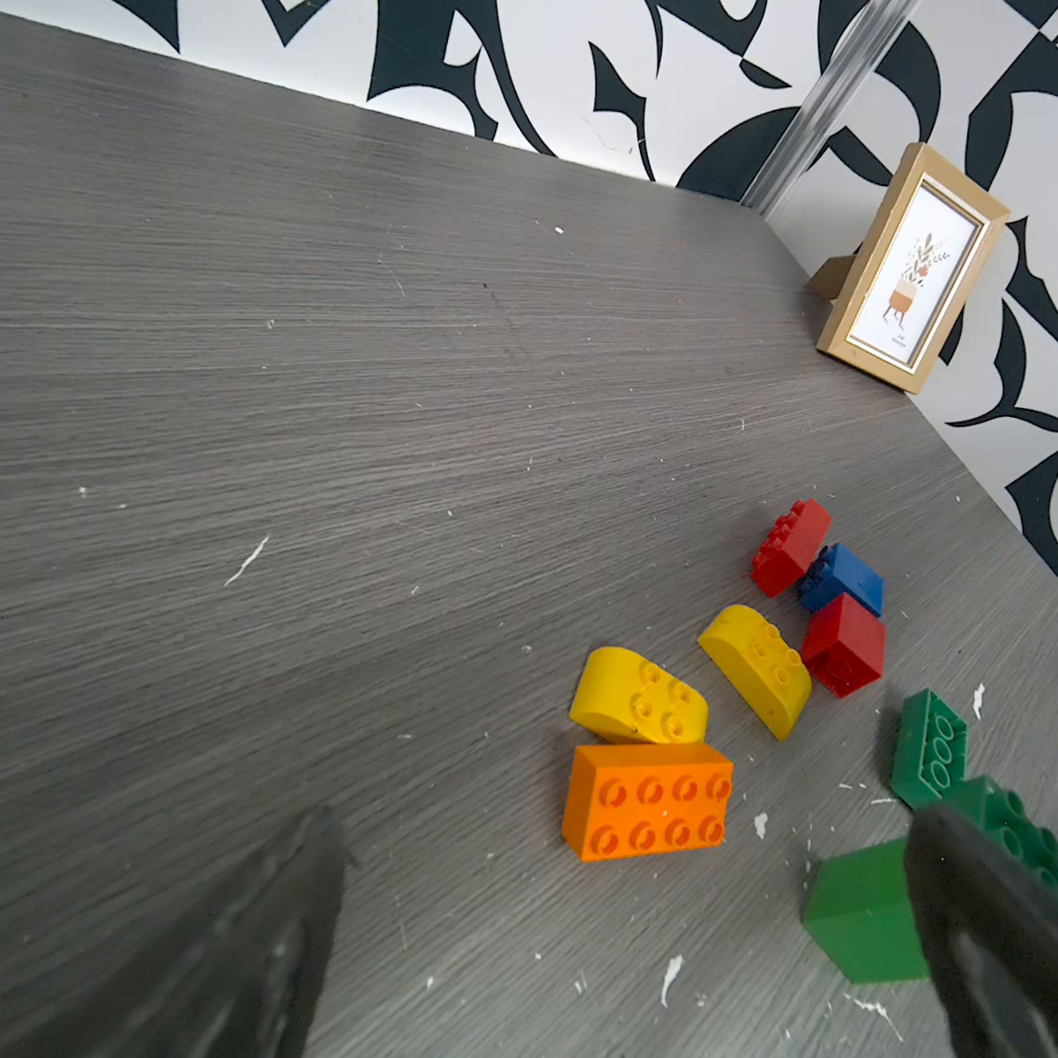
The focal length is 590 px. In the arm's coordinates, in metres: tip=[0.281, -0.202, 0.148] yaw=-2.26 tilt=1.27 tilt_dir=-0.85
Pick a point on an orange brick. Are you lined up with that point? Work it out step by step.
Orange brick: pixel (645, 800)
Spot straight below the gripper: (408, 967)
Offset right in the image ≈ 0.067 m
Offset up in the image ≈ 0.048 m
Image right, in the arm's axes = (cos(yaw), sin(yaw)) = (cos(-2.26), sin(-2.26)) = (-0.636, -0.772)
Image up, in the arm's axes = (-sin(yaw), cos(yaw)) = (0.772, -0.636)
Move = offset right × image right + offset up × image up = 0.067 × (-0.636, -0.772) + 0.048 × (0.772, -0.636) = (-0.006, -0.082) m
New position = tip + move = (0.281, -0.202) + (-0.006, -0.082) = (0.275, -0.284) m
Distance to move = √((-0.006)² + (-0.082)²) = 0.082 m
Lined up (within 0.02 m)? 0.082 ≥ 0.02, so no
